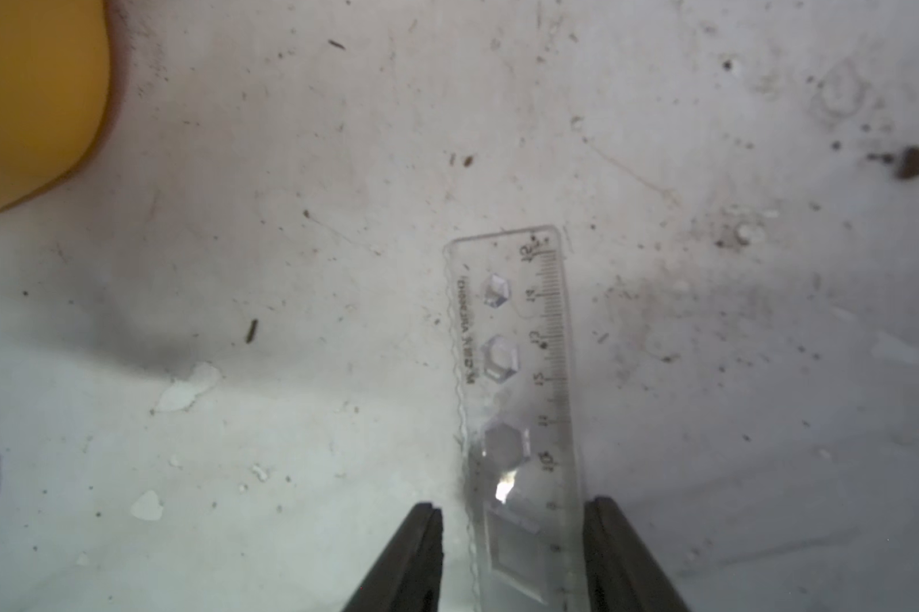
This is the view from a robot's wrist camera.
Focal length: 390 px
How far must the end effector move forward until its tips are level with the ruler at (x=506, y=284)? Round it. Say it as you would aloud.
Three centimetres.
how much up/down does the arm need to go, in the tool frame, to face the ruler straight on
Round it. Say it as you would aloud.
Up: five centimetres.
